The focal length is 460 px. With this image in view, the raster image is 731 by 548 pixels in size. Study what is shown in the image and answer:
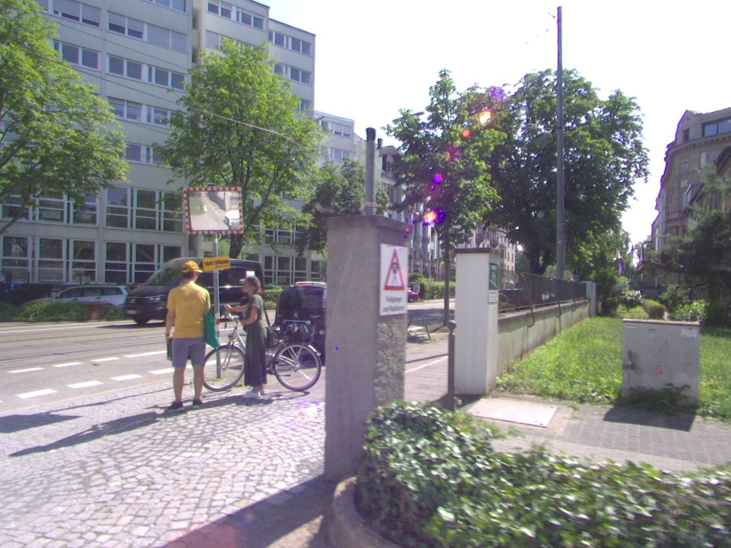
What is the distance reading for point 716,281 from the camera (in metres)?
15.7

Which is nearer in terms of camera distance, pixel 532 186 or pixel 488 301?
pixel 488 301

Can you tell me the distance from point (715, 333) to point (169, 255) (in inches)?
1415

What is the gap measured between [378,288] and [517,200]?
31.2m

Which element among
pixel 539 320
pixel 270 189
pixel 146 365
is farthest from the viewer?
pixel 270 189

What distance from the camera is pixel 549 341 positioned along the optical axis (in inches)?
378

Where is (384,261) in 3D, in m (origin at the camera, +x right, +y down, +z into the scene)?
(0.15, -0.09, 3.41)

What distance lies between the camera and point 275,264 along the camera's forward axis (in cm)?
4418

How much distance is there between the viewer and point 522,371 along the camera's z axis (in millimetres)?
7351

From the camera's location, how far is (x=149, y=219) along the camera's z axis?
37.0 meters

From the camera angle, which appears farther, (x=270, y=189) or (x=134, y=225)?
(x=134, y=225)

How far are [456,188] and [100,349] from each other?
40.7ft

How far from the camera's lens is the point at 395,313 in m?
3.54

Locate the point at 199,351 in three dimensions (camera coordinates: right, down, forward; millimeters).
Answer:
(-2078, 928, 5756)

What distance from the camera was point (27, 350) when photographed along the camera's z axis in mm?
10243

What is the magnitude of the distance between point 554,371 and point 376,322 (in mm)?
4824

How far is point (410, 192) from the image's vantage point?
61.9 ft

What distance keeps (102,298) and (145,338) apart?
399 inches

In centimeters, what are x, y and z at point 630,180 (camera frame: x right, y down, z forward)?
(1829, -618, 3175)

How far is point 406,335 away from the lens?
3.72 metres

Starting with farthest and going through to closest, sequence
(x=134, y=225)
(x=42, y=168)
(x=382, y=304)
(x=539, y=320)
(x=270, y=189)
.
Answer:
(x=134, y=225) > (x=270, y=189) > (x=42, y=168) > (x=539, y=320) > (x=382, y=304)

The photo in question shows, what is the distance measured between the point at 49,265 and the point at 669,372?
34.2m
